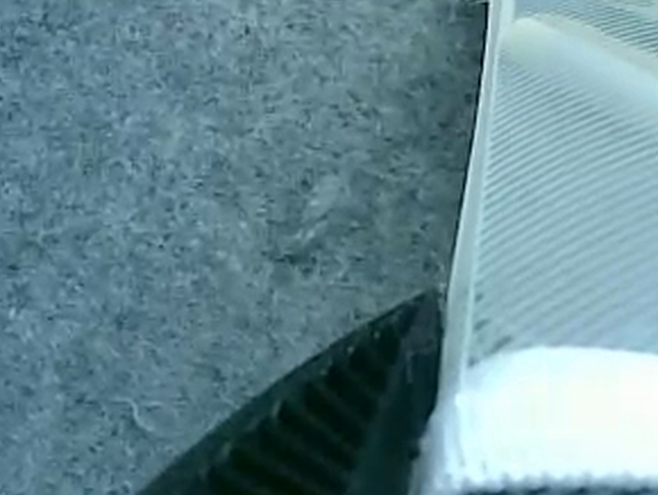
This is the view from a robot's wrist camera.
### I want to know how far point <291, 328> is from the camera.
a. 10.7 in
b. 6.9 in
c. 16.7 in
a. 10.7 in

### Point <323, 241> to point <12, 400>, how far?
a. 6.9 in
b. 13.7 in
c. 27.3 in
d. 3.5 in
d. 3.5 in

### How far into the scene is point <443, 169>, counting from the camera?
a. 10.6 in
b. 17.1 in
a. 10.6 in

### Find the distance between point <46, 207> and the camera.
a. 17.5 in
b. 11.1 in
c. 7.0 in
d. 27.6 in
b. 11.1 in

